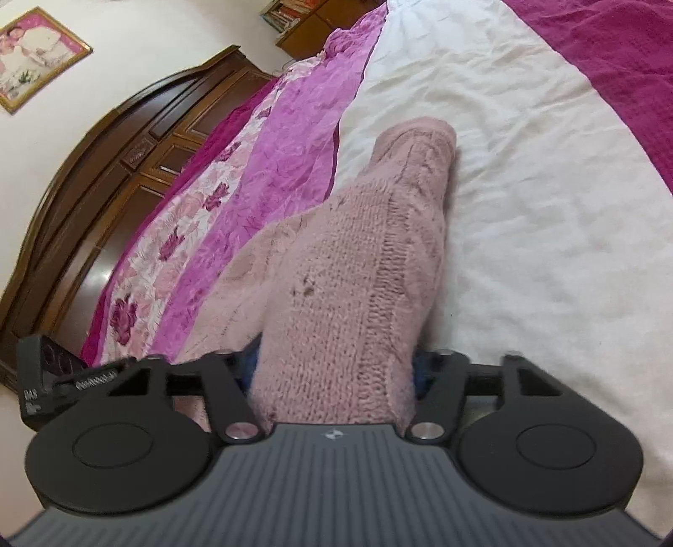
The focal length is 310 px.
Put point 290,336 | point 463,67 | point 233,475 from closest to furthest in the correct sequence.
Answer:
point 233,475 < point 290,336 < point 463,67

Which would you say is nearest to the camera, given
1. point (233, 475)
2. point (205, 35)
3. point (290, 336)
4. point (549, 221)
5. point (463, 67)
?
point (233, 475)

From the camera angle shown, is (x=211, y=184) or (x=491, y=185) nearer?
(x=491, y=185)

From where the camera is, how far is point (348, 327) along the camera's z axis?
9.6 cm

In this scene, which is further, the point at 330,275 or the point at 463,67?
the point at 463,67

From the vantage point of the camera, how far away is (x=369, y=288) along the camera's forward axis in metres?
0.105

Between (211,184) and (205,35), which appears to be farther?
(205,35)

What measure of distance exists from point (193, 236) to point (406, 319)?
67.0 cm

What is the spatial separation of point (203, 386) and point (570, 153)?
204 mm

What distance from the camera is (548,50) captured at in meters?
0.186

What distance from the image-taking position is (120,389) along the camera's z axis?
6.6 cm

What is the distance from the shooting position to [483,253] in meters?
0.149

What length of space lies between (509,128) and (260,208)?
1.156ft

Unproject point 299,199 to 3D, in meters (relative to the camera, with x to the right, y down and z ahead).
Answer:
(-0.047, -0.083, 0.401)

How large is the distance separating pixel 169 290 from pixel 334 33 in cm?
115.1

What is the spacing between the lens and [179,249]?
2.173ft

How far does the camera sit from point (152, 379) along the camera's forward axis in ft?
0.232

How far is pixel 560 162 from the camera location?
0.139 m

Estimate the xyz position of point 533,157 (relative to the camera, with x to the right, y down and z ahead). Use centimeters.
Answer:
(12.0, -6.4, 15.6)

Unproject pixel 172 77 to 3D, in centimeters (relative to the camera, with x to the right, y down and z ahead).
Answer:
(-83.3, -94.8, 124.3)

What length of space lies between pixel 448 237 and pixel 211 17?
242.8 centimetres

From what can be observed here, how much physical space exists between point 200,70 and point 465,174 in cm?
174.9

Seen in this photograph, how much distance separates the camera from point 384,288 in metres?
0.106
